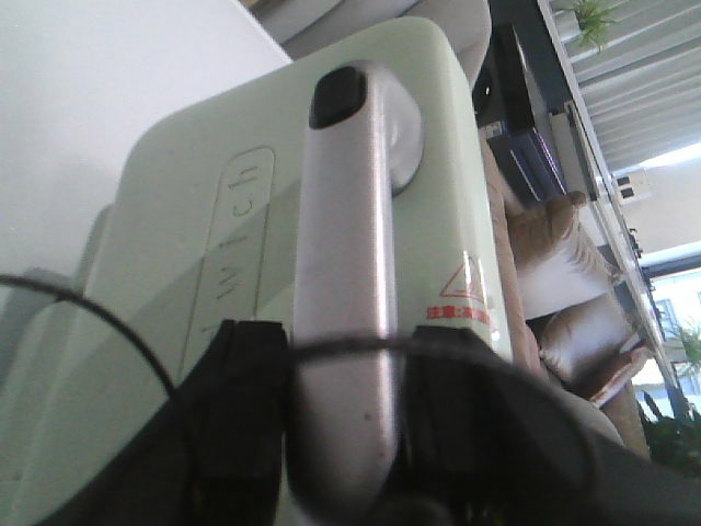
(1) Find the distance between point 144,397 and the camera. [m] Tell me briefly.
Solution: In this image, the depth of point 144,397 is roughly 0.179 m.
(2) Find the distance between point 348,67 and the camera. [m] Tell me briefly.
Solution: In this image, the depth of point 348,67 is roughly 0.132 m.
(3) Find the distance between point 104,130 and the camera. [m] Tell me briefly.
Solution: In this image, the depth of point 104,130 is roughly 0.362 m.
(4) Find the distance between point 401,473 and the camera. [m] Tell me briefly.
Solution: In this image, the depth of point 401,473 is roughly 0.088 m.
(5) Find the distance between point 163,448 and the camera. [m] Tell me briefly.
Solution: In this image, the depth of point 163,448 is roughly 0.076 m.
(6) Find the distance between point 354,310 and the camera. [m] Tell me briefly.
Solution: In this image, the depth of point 354,310 is roughly 0.100 m.
(7) For this image, determine the depth of point 81,306. [m] Tell me briefly.
Solution: The distance from the camera to point 81,306 is 0.221 m.
